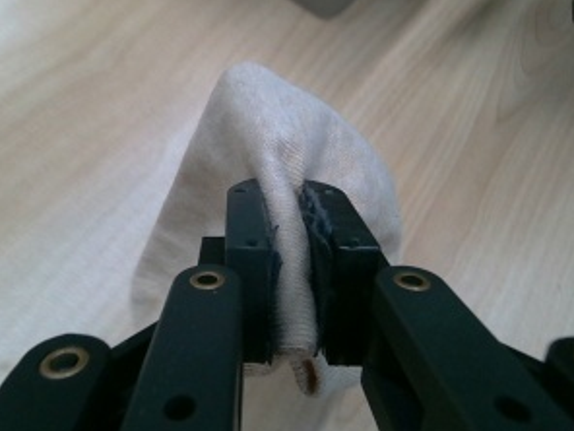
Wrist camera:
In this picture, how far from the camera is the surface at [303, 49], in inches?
About 9.2 in.
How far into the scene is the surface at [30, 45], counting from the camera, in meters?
About 0.192 m.
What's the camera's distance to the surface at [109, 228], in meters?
About 0.171 m.
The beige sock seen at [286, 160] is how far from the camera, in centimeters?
About 11.2 cm.
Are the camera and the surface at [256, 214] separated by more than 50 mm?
Yep.
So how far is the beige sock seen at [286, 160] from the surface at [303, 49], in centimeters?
About 14.5 cm.
